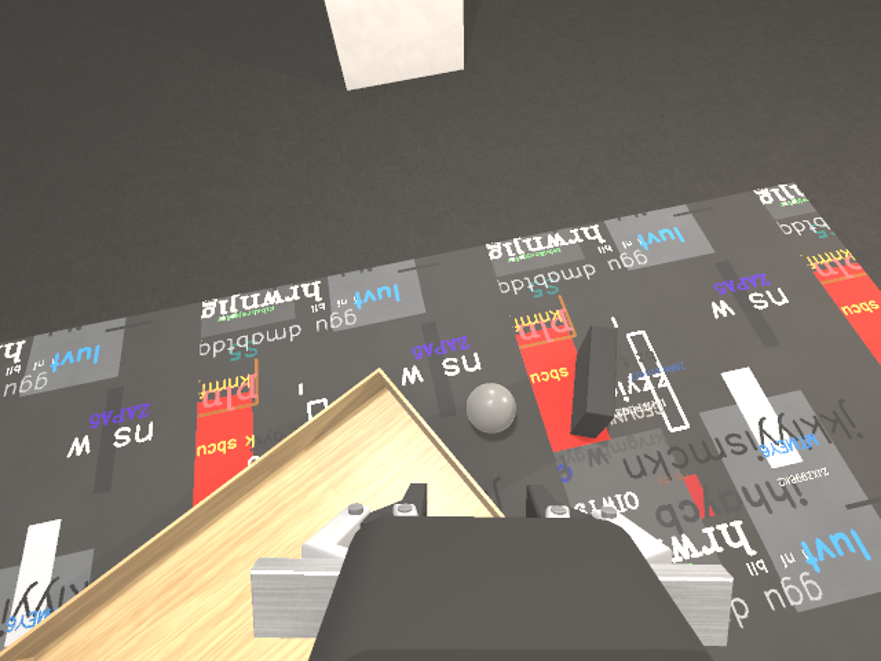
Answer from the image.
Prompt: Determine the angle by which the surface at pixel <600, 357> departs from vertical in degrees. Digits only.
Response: 90

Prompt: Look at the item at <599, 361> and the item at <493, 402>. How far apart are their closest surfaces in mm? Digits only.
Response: 47

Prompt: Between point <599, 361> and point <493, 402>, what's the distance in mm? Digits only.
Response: 85

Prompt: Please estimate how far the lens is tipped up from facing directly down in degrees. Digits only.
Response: 28

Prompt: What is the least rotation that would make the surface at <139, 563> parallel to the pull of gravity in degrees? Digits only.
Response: 1

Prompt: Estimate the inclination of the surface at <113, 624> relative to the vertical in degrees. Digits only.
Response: 90

